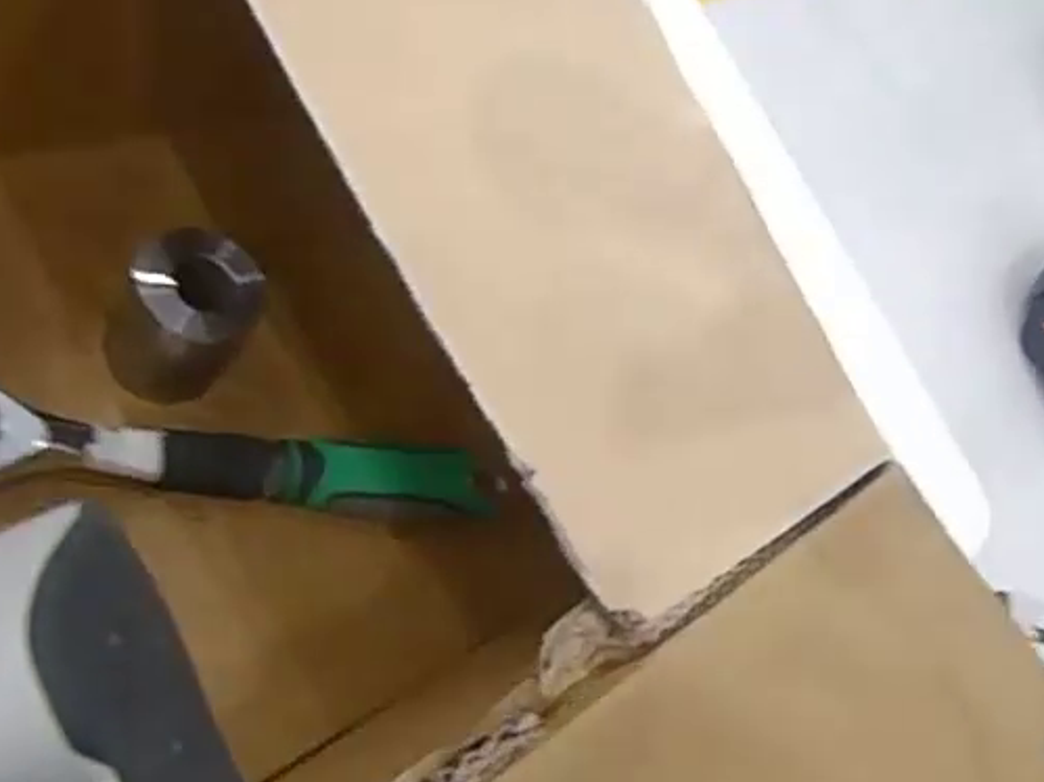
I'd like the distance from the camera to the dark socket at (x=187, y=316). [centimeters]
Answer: about 29.4cm
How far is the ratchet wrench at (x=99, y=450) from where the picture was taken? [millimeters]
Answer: about 296mm
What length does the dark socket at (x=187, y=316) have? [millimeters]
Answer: about 57mm
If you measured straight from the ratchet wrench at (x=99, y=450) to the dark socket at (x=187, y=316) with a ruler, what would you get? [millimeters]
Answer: about 48mm
